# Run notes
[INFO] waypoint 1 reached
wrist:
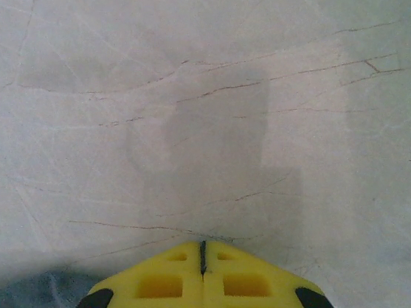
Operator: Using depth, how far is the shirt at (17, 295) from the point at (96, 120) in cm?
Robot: 7.1 cm
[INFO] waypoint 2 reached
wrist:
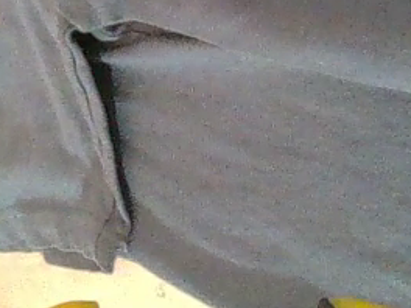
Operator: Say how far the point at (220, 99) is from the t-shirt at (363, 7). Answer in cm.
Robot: 6.5 cm
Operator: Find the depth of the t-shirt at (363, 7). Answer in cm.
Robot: 18.1 cm
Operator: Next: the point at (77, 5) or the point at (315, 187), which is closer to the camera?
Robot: the point at (315, 187)
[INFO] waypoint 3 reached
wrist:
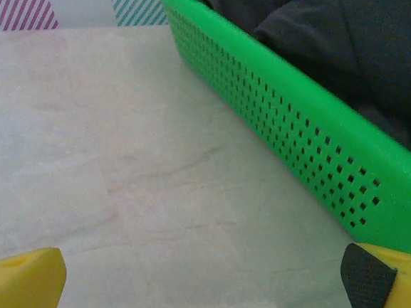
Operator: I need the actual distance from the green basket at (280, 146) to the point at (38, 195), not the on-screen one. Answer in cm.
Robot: 17.9 cm
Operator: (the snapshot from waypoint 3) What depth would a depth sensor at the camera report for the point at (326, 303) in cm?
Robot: 15.1 cm
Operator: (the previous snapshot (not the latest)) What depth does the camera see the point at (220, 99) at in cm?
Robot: 22.4 cm
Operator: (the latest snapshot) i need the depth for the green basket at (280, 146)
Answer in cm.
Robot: 19.4 cm
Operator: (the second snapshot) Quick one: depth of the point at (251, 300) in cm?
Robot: 24.1 cm
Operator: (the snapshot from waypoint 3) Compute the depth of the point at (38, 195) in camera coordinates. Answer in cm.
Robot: 20.3 cm
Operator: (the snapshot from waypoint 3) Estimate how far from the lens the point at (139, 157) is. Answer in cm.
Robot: 22.7 cm
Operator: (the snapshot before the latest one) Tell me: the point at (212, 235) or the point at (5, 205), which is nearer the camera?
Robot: the point at (212, 235)
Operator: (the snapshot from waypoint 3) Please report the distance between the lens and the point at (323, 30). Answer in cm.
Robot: 19.4 cm
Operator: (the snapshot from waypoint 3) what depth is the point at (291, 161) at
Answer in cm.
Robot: 19.0 cm
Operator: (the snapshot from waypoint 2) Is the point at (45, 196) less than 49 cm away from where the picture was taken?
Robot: yes
